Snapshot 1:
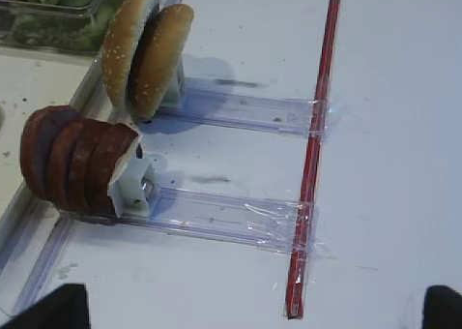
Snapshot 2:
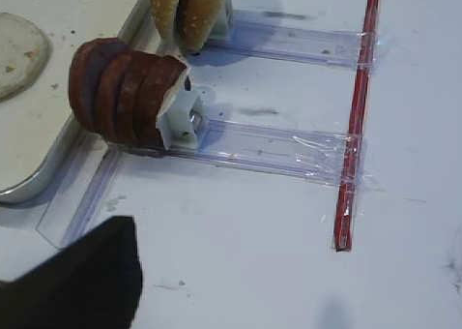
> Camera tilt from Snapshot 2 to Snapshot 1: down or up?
up
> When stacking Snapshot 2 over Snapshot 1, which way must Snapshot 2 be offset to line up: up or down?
down
